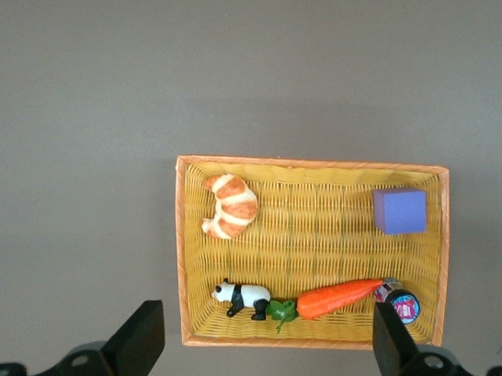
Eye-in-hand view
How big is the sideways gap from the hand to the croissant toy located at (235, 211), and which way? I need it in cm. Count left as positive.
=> 7.1
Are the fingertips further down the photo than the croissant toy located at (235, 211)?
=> yes
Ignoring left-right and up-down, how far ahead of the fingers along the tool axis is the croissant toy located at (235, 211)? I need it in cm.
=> 36.1
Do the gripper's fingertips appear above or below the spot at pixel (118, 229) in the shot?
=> below
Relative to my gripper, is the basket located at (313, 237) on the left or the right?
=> right
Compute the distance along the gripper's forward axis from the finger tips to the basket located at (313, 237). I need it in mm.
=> 415
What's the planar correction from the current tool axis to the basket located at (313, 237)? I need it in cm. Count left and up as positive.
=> -4.6, -5.4
